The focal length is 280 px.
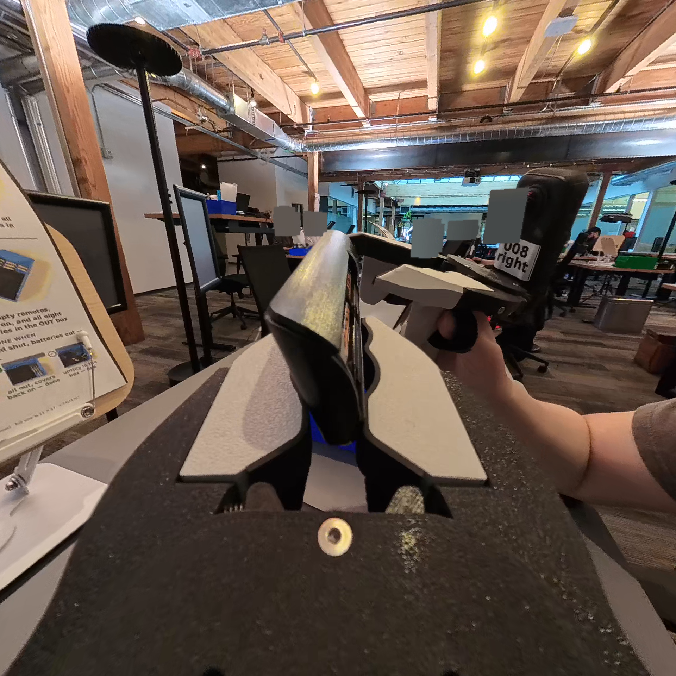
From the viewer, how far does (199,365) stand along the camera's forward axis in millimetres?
2190

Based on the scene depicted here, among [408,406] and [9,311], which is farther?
[9,311]

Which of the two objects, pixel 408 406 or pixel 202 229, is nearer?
pixel 408 406

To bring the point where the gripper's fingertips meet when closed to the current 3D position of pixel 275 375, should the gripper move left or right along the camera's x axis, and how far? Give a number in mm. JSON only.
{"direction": "left", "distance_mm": 19}

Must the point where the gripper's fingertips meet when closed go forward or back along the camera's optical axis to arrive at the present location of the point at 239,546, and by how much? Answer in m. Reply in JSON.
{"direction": "back", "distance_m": 0.097}

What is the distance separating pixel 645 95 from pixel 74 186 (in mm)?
7055

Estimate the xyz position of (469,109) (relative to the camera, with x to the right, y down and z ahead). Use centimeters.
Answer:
(213.3, -370.9, 460.0)

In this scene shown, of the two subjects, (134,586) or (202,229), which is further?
(202,229)

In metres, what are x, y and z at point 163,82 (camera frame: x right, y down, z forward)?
(-2.037, -2.993, 3.319)

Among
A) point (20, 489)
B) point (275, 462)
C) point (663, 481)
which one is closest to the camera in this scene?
point (275, 462)

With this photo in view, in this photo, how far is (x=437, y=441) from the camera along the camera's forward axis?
0.071 metres

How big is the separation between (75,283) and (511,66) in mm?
6164

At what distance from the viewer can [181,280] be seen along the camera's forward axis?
6.115 ft

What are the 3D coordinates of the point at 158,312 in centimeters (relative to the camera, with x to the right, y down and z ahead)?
(-244.6, -35.3, 387.4)

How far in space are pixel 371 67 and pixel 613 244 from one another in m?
4.229

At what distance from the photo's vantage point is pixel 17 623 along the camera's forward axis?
0.246 m

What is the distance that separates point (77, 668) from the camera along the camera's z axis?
0.118 feet

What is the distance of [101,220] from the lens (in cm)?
78.9

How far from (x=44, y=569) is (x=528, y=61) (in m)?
5.741

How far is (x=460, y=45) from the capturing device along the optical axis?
147.61 inches

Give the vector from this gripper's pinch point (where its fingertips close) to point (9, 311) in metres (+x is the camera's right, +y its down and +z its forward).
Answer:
(-0.324, -0.019, 0.136)

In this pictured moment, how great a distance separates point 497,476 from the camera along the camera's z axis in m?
0.064

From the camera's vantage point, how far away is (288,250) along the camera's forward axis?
4.533 m

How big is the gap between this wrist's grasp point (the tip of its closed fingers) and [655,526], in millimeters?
1730

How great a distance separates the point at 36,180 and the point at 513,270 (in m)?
5.103

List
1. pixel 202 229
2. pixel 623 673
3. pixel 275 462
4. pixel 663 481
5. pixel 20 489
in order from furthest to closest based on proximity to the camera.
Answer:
pixel 202 229 > pixel 20 489 > pixel 663 481 > pixel 275 462 > pixel 623 673

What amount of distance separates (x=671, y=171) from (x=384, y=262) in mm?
7928
